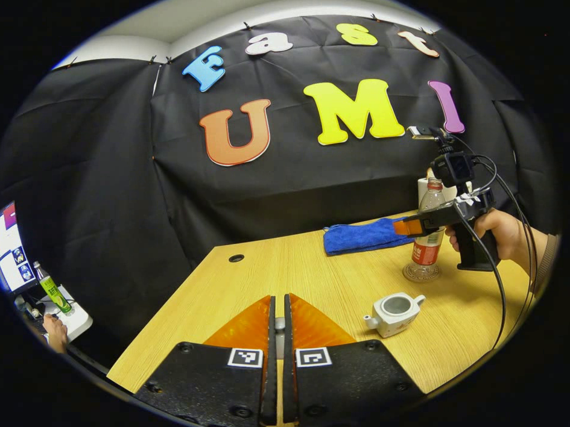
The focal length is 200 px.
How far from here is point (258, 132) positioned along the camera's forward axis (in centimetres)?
65.1

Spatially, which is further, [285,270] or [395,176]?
[395,176]

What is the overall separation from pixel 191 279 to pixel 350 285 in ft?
1.384

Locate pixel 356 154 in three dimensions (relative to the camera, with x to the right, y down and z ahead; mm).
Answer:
(253, -237, 610)

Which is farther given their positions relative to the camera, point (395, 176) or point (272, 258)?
point (395, 176)

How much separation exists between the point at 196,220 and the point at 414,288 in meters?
0.804

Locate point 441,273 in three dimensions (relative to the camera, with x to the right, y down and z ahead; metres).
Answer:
(0.333, 0.143, 0.284)

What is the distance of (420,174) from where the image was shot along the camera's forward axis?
0.580 m

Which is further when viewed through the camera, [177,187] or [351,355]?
[177,187]

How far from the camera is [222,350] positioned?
60mm

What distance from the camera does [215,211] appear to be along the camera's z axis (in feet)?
2.414

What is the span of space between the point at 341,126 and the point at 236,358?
0.720 metres

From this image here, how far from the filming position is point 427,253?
276mm

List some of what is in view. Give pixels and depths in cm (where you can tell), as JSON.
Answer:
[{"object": "clear coaster", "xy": [422, 274]}, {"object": "monitor", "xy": [9, 247]}, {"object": "clear water bottle", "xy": [428, 238]}, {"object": "white teapot", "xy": [394, 312]}, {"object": "green bottle", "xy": [53, 290]}, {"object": "wooden table", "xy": [283, 268], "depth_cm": 47.2}]

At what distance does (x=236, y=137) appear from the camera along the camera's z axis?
665 millimetres

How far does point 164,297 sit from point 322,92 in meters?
1.137

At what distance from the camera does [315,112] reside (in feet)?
1.969

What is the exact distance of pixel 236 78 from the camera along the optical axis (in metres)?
0.618
